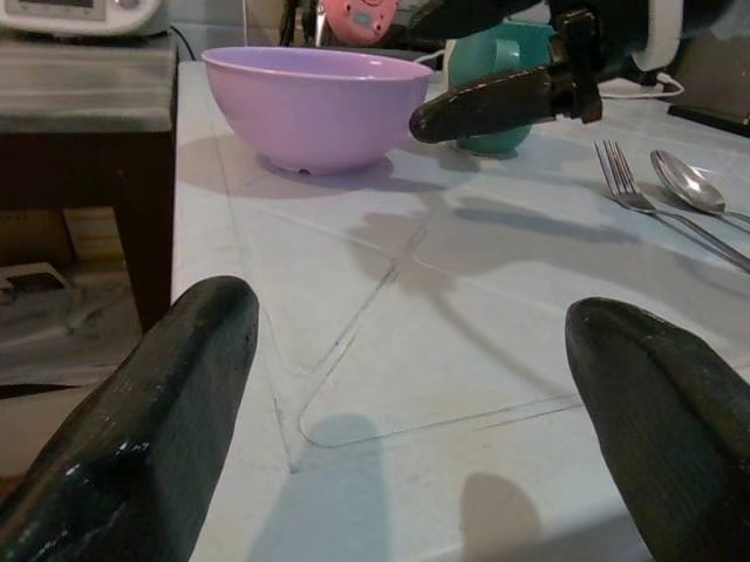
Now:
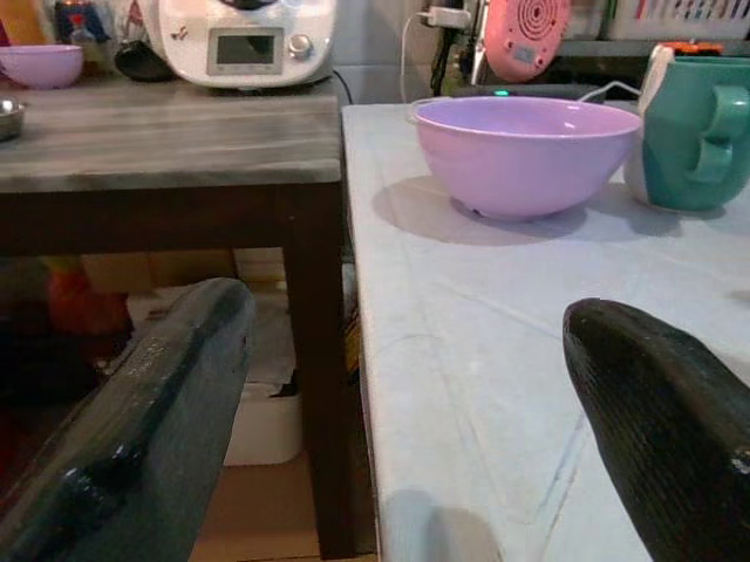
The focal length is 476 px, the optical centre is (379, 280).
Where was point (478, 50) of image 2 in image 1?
[320, 13]
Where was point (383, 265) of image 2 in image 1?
[202, 196]
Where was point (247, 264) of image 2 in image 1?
[86, 239]
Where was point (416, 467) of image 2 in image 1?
hidden
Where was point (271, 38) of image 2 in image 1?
out of view
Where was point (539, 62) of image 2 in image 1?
[377, 28]
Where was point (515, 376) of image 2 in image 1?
[314, 275]
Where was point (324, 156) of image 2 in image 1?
[152, 105]
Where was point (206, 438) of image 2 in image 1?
on the gripper
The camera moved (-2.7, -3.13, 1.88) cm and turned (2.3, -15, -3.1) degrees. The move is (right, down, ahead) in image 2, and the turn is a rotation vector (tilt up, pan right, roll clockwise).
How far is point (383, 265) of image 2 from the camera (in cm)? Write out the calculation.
Same point in image 1: (202, 196)
Lens distortion: small
With the camera's turn undone = (202, 196) rotated by (-2.3, 15, 3.1) degrees = (339, 214)
Disparity in y = 214 - 265 = -51 px
Pixels from centre = 214 - 280 = -66 px
Depth = (focal length * move down - pixels from centre * move ahead) / disparity = (476 * (-3.13) - (-66) * 1.88) / (-51) = (-1489.88 - (-124.08)) / (-51) = -1365.8 / (-51) = 26.8 cm
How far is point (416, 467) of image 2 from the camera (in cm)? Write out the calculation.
Same point in image 1: hidden, so can't triangulate
Estimated depth ~ 14.7 cm
